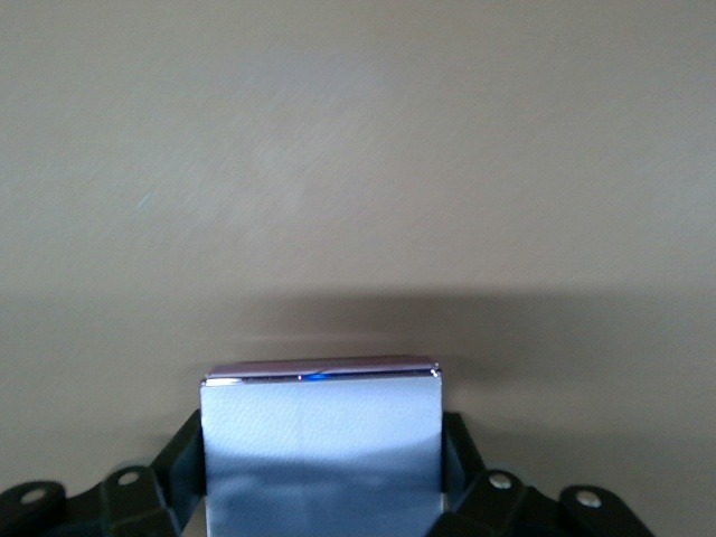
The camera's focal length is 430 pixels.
Distance between the phone seen at column 322, row 442 and the spot at pixel column 421, row 242 please
7.2cm

Next: the phone seen at column 322, row 442 or the spot at pixel column 85, row 320, which is closer to the camera?
the phone seen at column 322, row 442

what depth is the spot at pixel column 584, row 318 at
14.8cm

Give me the range from the camera to the spot at pixel column 491, row 337.
14.9cm

What's the camera's distance to the spot at pixel column 674, row 41?
14.5cm

How far does the camera sit from the spot at pixel column 421, row 242?
14.9cm

camera to the spot at pixel column 373, row 323 distance pls
15.0cm

Guess how far the spot at pixel column 558, row 280 is from the lens.
14.8cm

